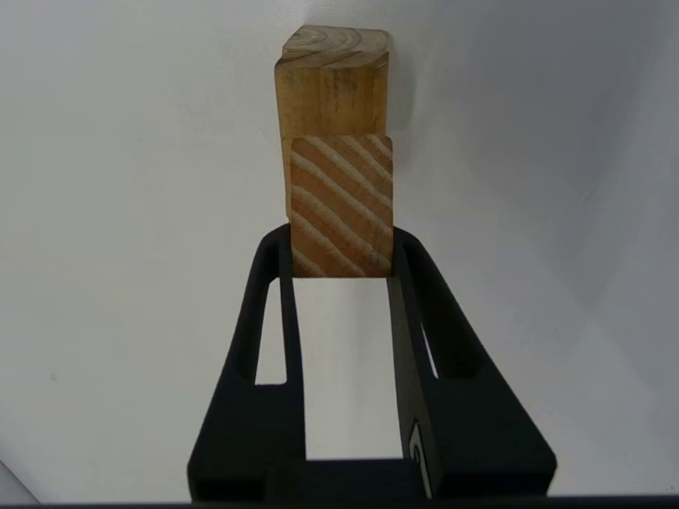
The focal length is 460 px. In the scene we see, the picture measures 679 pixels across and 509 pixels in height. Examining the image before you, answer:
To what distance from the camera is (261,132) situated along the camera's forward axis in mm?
176

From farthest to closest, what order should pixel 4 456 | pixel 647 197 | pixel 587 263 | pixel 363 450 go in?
1. pixel 4 456
2. pixel 363 450
3. pixel 587 263
4. pixel 647 197

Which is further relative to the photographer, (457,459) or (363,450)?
(363,450)

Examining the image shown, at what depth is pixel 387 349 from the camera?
0.238 meters

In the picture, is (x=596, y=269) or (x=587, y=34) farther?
(x=596, y=269)

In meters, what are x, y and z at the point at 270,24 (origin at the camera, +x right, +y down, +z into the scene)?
(-0.023, -0.076, 0.150)

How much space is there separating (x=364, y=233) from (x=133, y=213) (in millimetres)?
150

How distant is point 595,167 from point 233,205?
14.0 centimetres

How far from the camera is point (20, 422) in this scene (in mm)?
396

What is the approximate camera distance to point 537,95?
0.150 meters

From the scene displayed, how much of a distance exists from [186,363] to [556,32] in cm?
25.5

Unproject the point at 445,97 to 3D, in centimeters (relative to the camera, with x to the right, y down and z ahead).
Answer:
(3.5, -5.3, 15.5)

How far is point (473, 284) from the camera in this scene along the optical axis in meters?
0.202

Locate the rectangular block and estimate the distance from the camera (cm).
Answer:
(341, 204), 10.5 cm

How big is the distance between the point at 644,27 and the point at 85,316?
299mm

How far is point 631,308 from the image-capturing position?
7.66 inches

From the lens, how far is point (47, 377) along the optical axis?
1.090 feet

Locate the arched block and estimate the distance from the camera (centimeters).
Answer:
(333,89), 10.3 centimeters

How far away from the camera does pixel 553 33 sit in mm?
139
